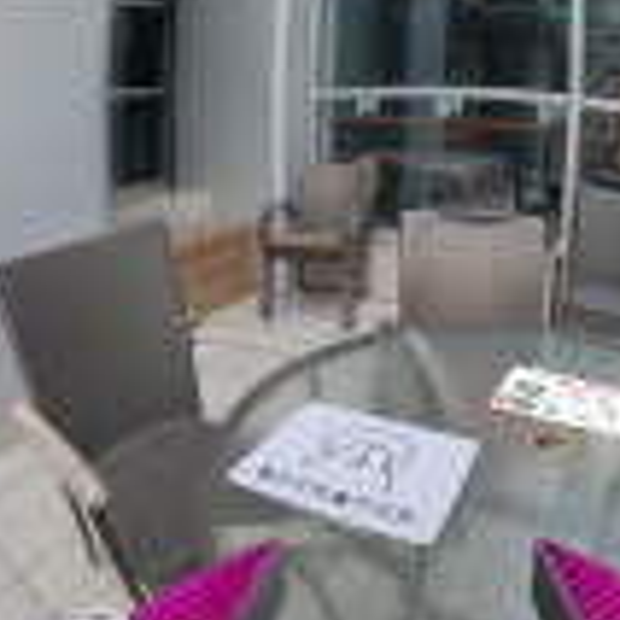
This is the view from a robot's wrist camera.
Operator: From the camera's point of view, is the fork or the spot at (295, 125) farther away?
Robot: I can't see the fork here.
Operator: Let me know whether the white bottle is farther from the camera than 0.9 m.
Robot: This photo doesn't show any white bottle.
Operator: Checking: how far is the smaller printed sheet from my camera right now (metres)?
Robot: 0.72 m, roughly.
